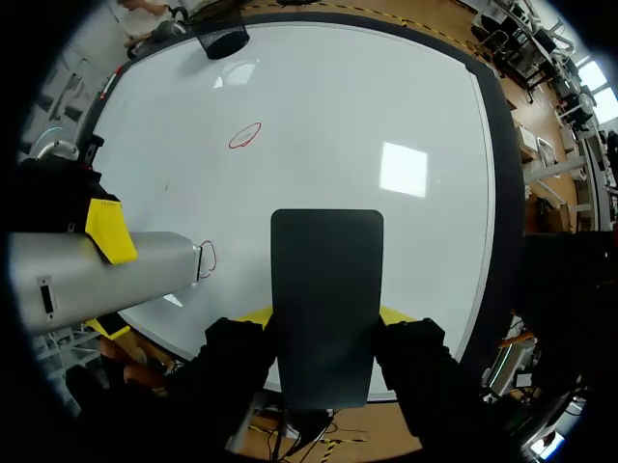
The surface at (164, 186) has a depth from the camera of two hundred thirteen millimetres.
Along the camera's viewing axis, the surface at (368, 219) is eighty-nine millimetres out.
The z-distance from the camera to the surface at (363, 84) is two hundred fourteen millimetres.
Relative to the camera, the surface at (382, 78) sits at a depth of two hundred fourteen millimetres.
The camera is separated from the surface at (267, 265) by two hundred eleven millimetres.
